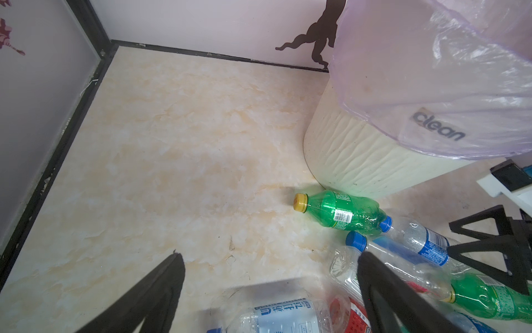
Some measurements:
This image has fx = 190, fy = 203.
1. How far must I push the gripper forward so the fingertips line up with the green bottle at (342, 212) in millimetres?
178 millimeters
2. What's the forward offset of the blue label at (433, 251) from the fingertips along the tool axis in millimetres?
155 millimeters
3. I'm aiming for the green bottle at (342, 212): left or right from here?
Right
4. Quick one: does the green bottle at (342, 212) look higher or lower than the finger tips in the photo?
Higher
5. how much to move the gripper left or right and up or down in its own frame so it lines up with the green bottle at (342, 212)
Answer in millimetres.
127 millimeters right, 127 millimeters down
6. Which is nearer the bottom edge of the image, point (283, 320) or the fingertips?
Point (283, 320)
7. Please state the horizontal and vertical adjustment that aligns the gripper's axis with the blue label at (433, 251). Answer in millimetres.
287 millimeters right, 191 millimeters down
